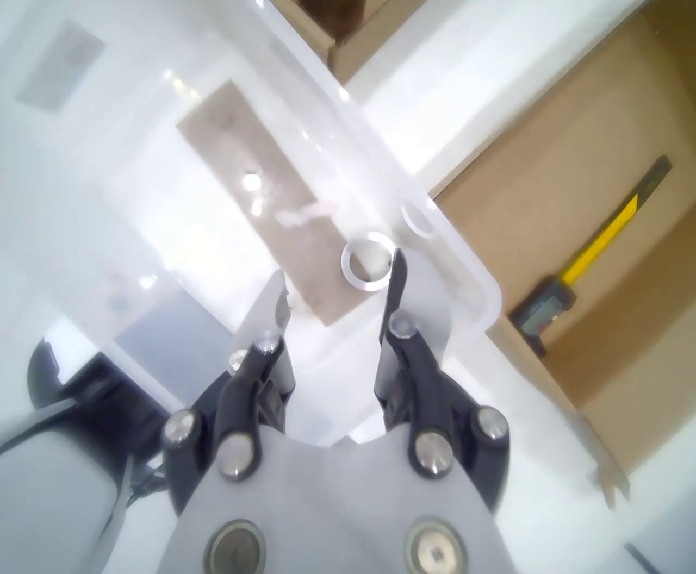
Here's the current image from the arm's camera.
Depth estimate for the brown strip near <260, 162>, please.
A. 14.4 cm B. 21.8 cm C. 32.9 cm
B
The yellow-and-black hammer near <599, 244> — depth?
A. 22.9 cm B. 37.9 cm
A
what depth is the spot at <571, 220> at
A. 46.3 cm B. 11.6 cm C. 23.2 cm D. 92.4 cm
C
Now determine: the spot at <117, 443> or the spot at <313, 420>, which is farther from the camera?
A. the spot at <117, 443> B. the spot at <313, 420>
A
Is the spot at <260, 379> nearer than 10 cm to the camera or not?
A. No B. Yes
B
